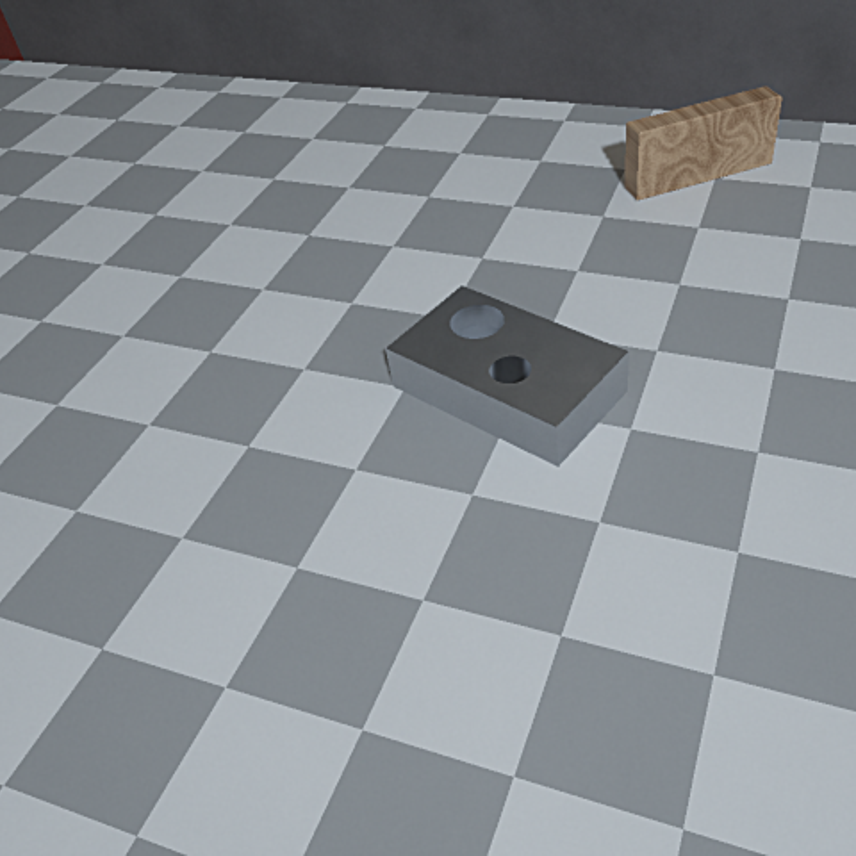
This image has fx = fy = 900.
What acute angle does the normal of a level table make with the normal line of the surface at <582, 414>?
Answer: 89°.
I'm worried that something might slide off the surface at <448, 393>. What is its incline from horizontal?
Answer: 90°.
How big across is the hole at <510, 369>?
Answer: 1.5 cm.
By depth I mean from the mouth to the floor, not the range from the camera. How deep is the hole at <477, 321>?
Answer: 1.0 cm.
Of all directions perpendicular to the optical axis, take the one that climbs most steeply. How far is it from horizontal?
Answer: 46°.
